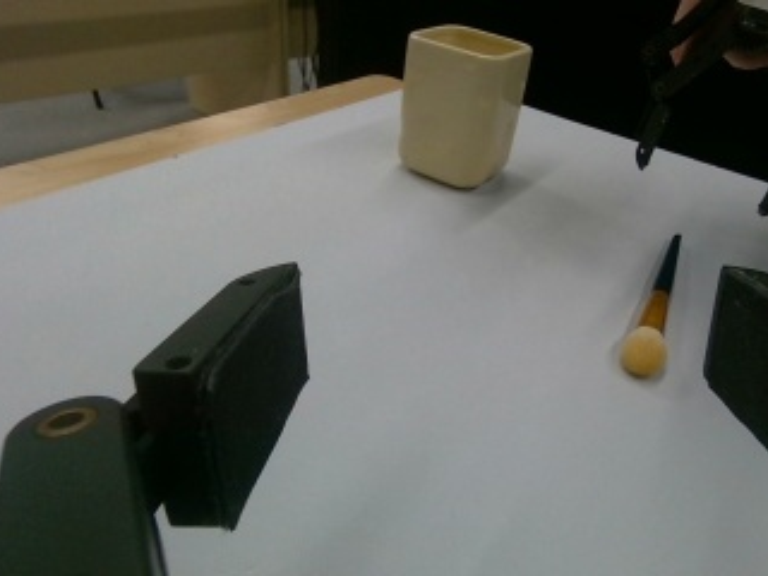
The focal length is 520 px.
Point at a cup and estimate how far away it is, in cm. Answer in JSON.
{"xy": [466, 63], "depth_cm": 38.1}
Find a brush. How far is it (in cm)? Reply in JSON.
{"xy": [642, 351], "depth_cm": 28.9}
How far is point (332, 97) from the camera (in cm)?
62.1
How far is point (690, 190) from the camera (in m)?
0.505
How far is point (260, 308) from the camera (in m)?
0.082
